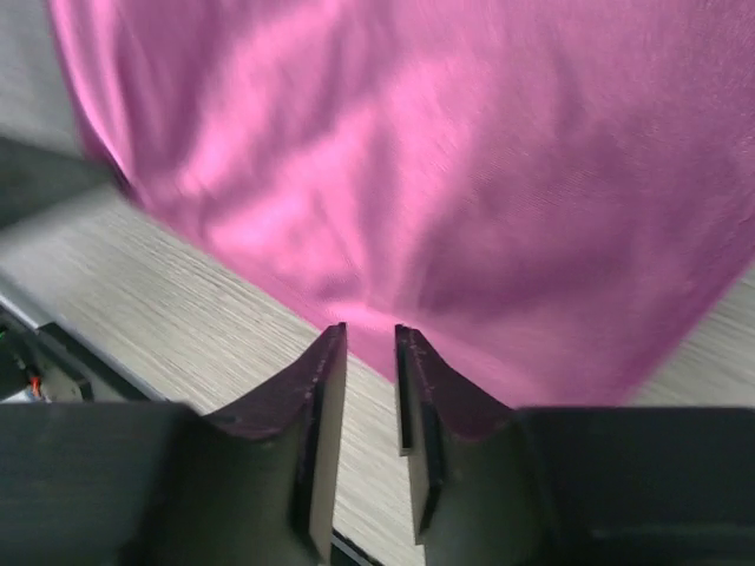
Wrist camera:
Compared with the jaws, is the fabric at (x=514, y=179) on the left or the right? right
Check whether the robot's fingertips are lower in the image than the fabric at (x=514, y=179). yes
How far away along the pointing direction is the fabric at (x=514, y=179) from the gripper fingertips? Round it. 1 inch
